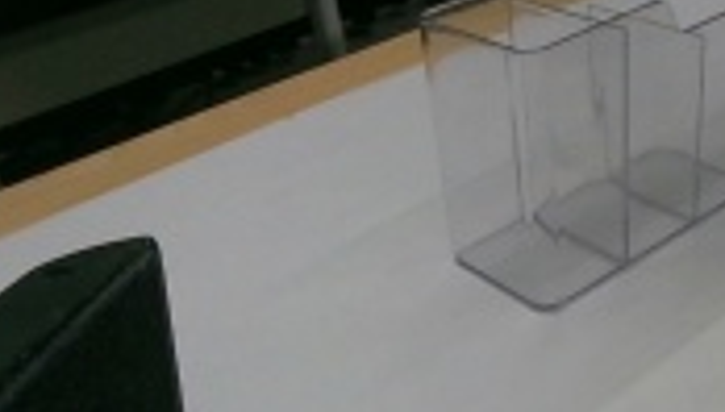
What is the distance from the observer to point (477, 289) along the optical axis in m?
0.355

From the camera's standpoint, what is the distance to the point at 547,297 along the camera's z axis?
33.2cm

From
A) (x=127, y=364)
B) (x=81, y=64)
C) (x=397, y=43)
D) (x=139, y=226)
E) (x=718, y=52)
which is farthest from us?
(x=81, y=64)

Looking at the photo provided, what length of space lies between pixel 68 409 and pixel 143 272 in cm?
1.7

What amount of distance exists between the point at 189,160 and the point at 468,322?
220 millimetres

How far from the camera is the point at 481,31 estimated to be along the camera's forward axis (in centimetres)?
34.2

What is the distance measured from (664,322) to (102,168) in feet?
1.195

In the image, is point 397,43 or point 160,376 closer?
point 160,376

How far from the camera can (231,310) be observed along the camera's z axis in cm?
37.4

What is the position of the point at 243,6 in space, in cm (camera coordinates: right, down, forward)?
(-23.6, -40.7, 199.9)

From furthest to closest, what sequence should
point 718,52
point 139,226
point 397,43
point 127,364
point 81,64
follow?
point 81,64 → point 397,43 → point 139,226 → point 718,52 → point 127,364

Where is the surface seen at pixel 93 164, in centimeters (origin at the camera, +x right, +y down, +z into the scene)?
(-15.6, -2.2, 57.0)

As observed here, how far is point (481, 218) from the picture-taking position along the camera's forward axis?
0.339m

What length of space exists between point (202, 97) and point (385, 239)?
2.050 meters

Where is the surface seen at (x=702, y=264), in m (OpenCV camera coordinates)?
(0.133, 0.022, 0.340)

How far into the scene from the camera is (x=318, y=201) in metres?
0.438

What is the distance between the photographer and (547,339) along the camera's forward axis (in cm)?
31.9

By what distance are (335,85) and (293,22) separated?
151.2cm

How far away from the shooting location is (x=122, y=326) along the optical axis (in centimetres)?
8.6

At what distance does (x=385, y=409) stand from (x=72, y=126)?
213.1 centimetres

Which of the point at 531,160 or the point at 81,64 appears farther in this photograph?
the point at 81,64

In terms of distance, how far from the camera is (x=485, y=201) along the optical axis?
0.333 m

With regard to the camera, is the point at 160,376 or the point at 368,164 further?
the point at 368,164
